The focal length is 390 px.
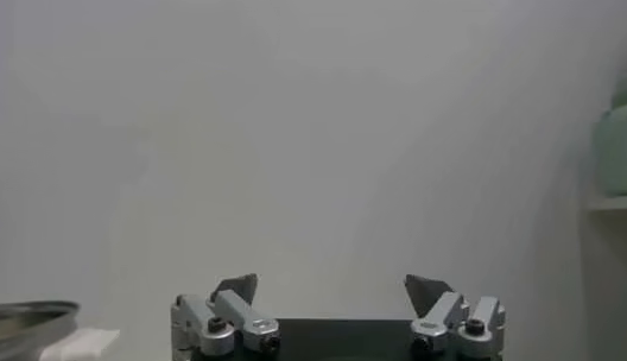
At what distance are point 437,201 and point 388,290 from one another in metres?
0.157

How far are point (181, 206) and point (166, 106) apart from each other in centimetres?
16.7

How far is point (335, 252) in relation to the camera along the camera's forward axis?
60.7 centimetres

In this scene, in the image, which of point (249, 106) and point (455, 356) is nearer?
point (455, 356)

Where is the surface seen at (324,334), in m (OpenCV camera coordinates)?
(0.005, 0.063, 0.157)

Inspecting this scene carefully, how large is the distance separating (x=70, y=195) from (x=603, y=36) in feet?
2.950

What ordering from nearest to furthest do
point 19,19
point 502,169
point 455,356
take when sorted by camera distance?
point 455,356 → point 502,169 → point 19,19

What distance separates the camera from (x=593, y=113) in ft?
1.983

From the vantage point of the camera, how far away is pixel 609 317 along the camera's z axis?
0.574 metres

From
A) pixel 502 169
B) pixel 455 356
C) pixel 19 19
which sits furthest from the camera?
pixel 19 19

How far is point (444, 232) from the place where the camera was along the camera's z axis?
599 mm

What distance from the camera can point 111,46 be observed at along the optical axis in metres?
0.658

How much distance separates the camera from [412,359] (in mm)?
140

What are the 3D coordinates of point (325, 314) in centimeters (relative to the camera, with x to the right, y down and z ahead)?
(1.9, 20.8, 59.8)

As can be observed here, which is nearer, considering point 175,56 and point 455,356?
point 455,356

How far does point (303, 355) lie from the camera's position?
0.466 feet

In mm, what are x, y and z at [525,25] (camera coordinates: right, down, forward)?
(339, -247, 622)

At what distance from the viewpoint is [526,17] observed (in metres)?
0.624

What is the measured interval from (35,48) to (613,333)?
1.037 m

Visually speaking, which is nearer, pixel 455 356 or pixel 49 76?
pixel 455 356

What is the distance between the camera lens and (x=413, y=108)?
618 millimetres

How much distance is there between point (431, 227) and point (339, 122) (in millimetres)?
219

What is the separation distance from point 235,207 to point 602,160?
0.552 metres
